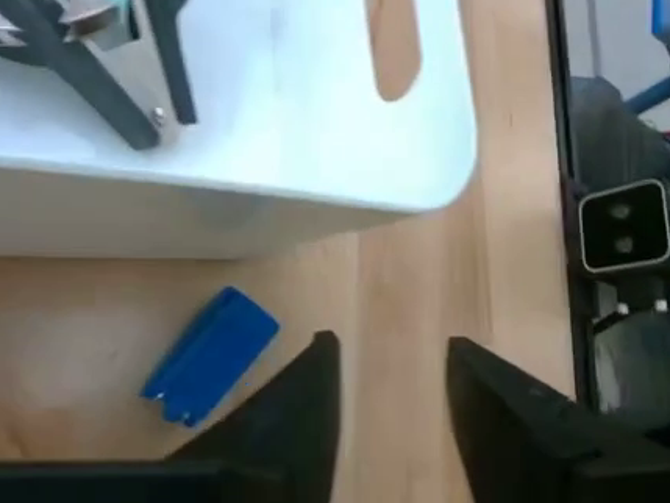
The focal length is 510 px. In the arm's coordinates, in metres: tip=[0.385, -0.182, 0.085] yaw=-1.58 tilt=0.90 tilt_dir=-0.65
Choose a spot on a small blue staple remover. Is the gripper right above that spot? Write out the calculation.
Small blue staple remover: pixel (208, 355)
Where the gripper would land: (215, 392)
Error right in the image ≈ -0.013 m
Error up in the image ≈ 0.009 m
Image right, in the arm's axes = (cos(yaw), sin(yaw)) = (cos(-1.58), sin(-1.58)) = (-0.009, -1.000)
Image up, in the arm's axes = (-sin(yaw), cos(yaw)) = (1.000, -0.009)
Move = error right × image right + error up × image up = -0.013 × (-0.009, -1.000) + 0.009 × (1.000, -0.009) = (0.009, 0.013) m
Goal = tip + move = (0.385, -0.182) + (0.009, 0.013) = (0.394, -0.169) m
Length of the move = √(0.009² + 0.013²) = 0.016 m
Lined up (within 0.02 m)? 0.016 < 0.02, so yes
